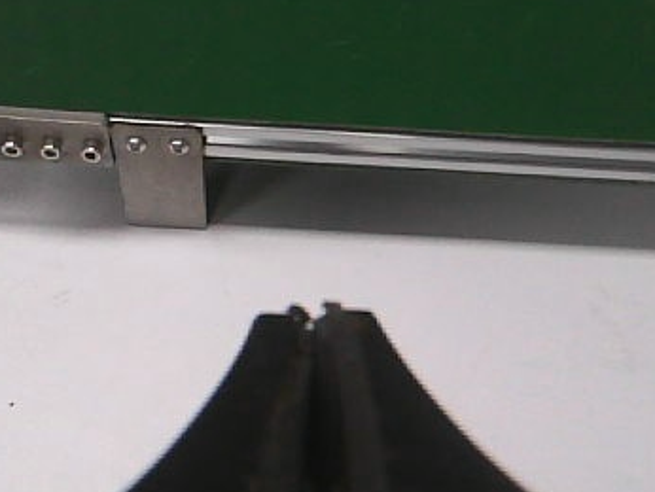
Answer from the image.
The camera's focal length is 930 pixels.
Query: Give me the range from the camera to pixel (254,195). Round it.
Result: About 40 cm
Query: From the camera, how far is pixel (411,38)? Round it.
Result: About 36 cm
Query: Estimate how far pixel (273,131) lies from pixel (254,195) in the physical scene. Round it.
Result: About 7 cm
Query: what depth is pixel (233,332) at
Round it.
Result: About 37 cm
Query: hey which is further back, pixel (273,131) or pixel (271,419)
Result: Pixel (273,131)
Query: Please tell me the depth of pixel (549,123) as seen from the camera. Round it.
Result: About 34 cm
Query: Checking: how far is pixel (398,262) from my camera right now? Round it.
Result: About 39 cm
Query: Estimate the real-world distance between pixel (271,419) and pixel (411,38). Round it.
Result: About 29 cm
